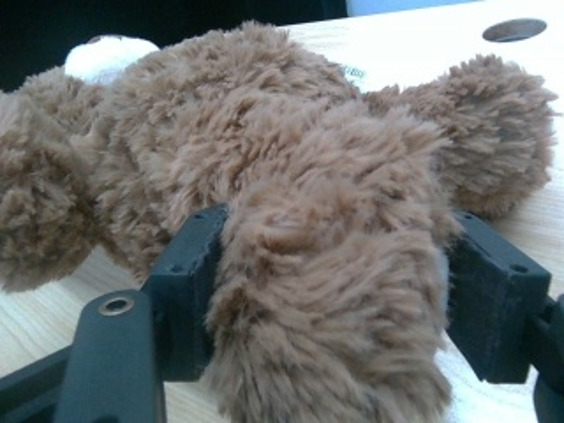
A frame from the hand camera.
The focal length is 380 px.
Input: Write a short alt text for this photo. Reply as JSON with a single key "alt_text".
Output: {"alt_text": "A brown fluffy stuffed toy lying on a pale wooden surface, held between the dark jaws of a gripper."}
Input: Give me the range from the camera to the point at <210, 44>. I need it in cm. Answer in a sentence.
Output: It's about 16.7 cm away.
Input: Estimate depth: the point at <249, 348>. I need it in cm. Tell me briefly.
Output: Close to 7.2 cm.
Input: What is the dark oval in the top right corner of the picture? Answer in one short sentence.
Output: It is a round hole in the pale wooden surface.
Input: Estimate how far from the lens the point at <126, 207> is. I need it in cm. Answer in a sentence.
Output: I'd estimate 14.7 cm.
Input: The brown teddy bear at <214, 140> — depth in cm? Answer in a sentence.
Output: It's about 11.9 cm away.
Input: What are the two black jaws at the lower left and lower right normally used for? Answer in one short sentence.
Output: They are used for gripping and holding objects.
